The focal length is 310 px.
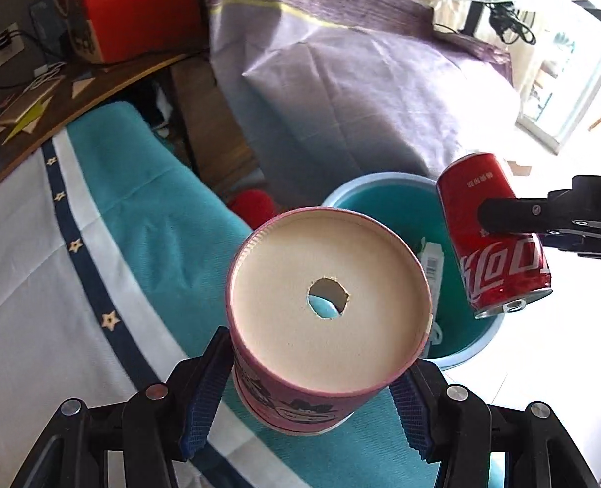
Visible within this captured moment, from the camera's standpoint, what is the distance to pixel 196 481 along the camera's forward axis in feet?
0.47

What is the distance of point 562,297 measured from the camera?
0.72 meters

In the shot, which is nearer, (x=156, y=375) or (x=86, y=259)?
(x=156, y=375)

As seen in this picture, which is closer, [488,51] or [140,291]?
[140,291]

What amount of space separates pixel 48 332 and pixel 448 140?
1.634 ft

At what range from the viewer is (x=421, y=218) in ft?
1.27

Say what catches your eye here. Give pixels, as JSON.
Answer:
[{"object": "pink cup", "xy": [329, 313]}]

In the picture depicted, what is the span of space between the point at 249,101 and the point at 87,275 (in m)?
0.36

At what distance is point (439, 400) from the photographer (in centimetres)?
7.1

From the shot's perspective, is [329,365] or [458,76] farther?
[458,76]

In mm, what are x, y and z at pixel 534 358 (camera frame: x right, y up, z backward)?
(658, -314, -625)

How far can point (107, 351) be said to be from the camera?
0.603 ft

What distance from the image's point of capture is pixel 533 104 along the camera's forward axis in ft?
3.90

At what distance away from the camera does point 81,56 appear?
422mm

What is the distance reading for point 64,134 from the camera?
0.32 meters

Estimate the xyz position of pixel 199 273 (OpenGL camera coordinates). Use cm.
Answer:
(-7.7, -2.2, -22.1)

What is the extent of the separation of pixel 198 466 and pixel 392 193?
349mm

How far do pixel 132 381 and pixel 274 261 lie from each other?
0.17 m
